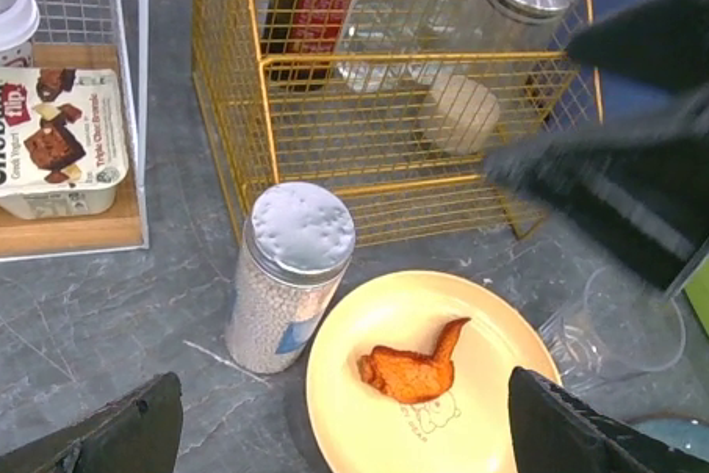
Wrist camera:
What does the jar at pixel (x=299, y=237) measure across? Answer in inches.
Approximately 2.2 in.

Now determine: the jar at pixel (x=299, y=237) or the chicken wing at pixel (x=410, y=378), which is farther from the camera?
It would be the chicken wing.

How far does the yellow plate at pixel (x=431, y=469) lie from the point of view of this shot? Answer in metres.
Roughly 0.434 m.

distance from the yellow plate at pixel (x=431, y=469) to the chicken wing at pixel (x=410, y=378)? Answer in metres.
Roughly 0.066 m.

